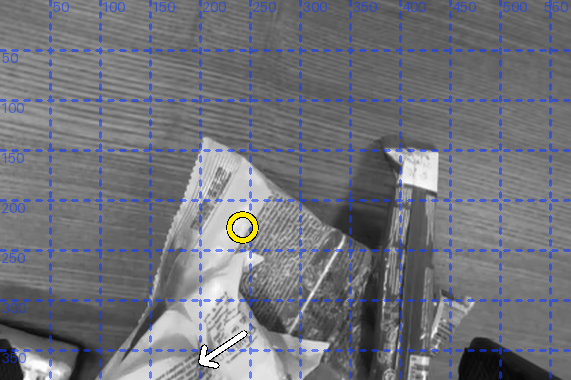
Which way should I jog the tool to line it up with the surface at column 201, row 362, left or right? left
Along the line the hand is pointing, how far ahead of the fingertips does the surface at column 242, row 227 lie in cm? 11.5
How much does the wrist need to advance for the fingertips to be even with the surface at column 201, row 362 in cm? 6.3
